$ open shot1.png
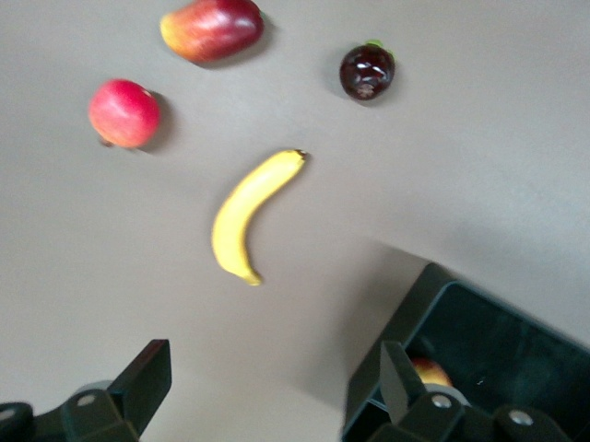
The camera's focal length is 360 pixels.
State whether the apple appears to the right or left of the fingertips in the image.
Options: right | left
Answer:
left
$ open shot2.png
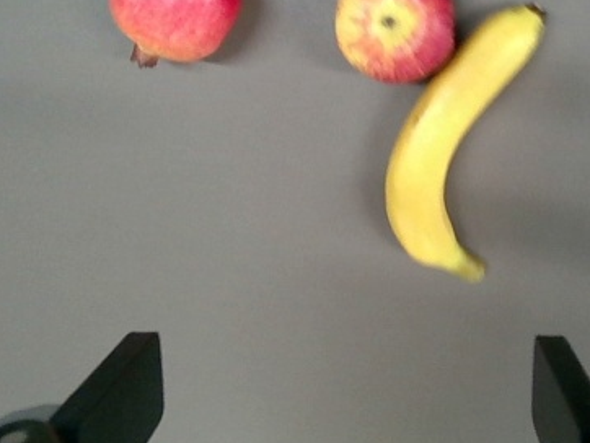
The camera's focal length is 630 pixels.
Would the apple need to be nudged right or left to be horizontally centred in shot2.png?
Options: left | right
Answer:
left
